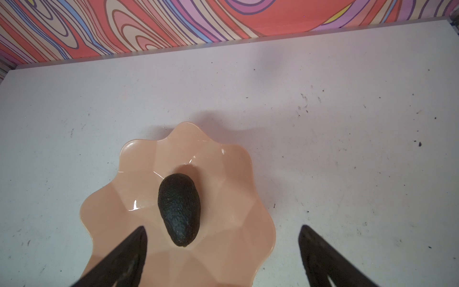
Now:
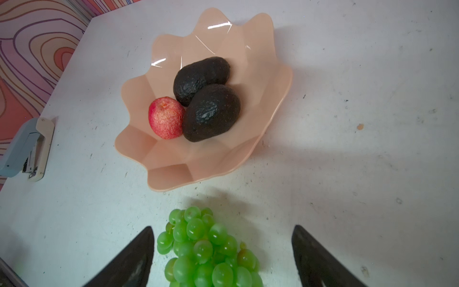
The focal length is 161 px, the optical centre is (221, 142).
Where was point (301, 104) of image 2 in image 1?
[273, 214]
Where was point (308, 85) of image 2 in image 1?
[276, 193]
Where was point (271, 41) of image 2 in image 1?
[245, 171]
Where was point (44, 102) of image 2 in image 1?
out of view
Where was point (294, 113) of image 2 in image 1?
hidden
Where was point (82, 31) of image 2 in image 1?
out of view
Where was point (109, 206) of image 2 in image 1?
out of view
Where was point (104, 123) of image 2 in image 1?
[42, 235]
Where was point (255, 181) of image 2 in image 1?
out of view
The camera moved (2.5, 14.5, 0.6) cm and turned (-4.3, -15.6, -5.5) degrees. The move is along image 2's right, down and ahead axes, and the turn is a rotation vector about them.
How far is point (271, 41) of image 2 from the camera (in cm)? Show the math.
Same point in image 1: (245, 171)
Lens distortion: small, but non-square pixels can throw off triangulation
Estimated depth: about 20.1 cm
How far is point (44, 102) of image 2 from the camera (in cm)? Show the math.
Same point in image 1: out of view, so can't triangulate
Estimated depth: about 55.8 cm
